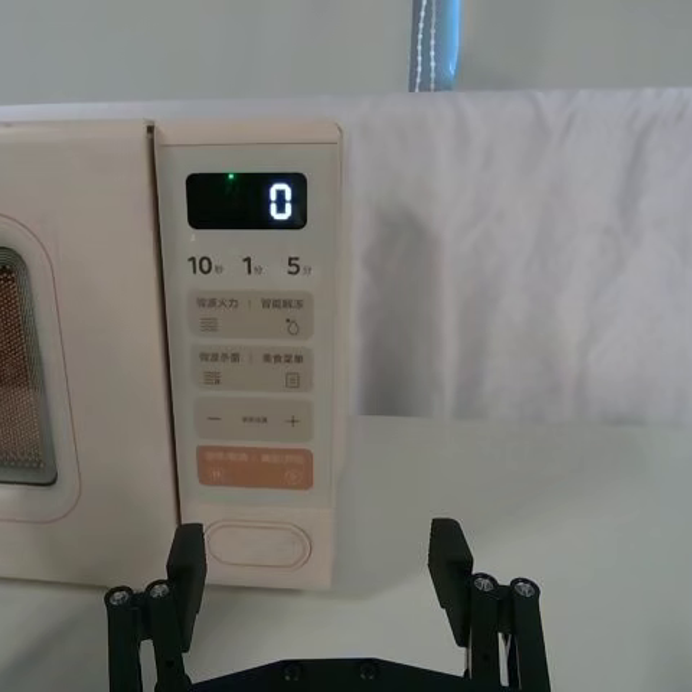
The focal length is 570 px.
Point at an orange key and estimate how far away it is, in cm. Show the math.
Location: (255, 469)
Endpoints: (198, 465), (314, 470)
Size in the image = sqrt((314 - 198)^2 + (470 - 465)^2) = 116 px
Physical size: about 5.9 cm
Distance = focal length * physical size / size in the image = 570 * 5.9 / 116 = 29.0 cm
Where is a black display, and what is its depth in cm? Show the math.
Location: (247, 198)
Endpoints: (186, 201), (306, 201)
Size in the image = 306 - 186 = 120 px
Physical size: about 5.2 cm
Distance = focal length * physical size / size in the image = 570 * 5.2 / 120 = 24.7 cm
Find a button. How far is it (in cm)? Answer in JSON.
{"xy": [255, 545], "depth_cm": 30.3}
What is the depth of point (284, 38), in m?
0.74
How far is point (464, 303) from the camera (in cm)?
60.5
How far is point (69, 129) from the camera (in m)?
0.25
